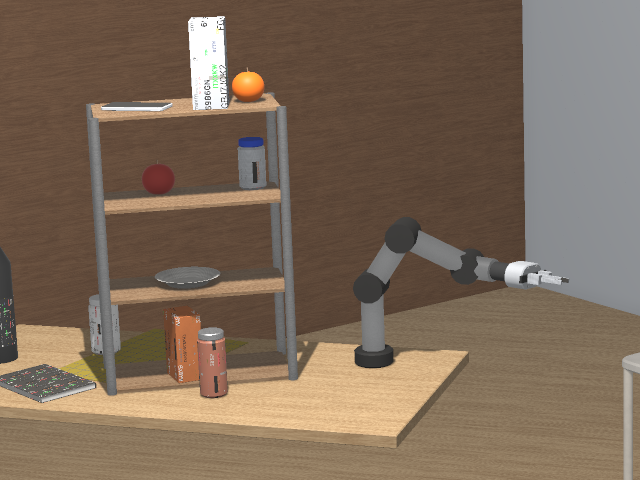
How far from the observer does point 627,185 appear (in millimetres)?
7403

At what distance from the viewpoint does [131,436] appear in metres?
6.27

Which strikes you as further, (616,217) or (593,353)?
(616,217)

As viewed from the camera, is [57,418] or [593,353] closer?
[57,418]

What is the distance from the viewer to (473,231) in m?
7.82

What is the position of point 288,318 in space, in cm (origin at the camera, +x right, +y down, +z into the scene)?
(-7.0, 17.4, 404.8)

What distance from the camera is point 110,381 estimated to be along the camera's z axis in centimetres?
401.7

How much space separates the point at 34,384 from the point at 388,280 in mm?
830

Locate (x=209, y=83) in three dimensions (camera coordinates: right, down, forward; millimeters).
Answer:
(-238, -337, 3933)

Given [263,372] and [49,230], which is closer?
[263,372]

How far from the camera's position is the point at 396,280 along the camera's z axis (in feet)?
25.01

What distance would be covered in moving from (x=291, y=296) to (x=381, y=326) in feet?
0.80

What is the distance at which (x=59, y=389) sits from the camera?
13.262 feet

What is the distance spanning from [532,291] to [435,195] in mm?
641

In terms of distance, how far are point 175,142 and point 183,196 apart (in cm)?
286.9

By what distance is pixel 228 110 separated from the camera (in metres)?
3.93

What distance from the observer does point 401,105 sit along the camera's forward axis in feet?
24.55
